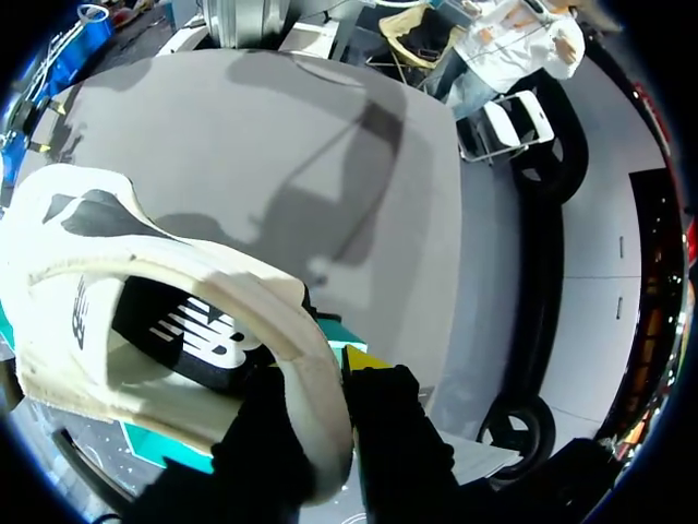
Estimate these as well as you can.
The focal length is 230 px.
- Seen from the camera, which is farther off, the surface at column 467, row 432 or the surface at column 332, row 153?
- The surface at column 467, row 432.
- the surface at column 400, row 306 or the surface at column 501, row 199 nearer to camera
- The surface at column 400, row 306.
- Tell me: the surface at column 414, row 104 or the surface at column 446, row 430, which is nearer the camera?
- The surface at column 414, row 104.
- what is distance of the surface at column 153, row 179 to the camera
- 31.9cm.
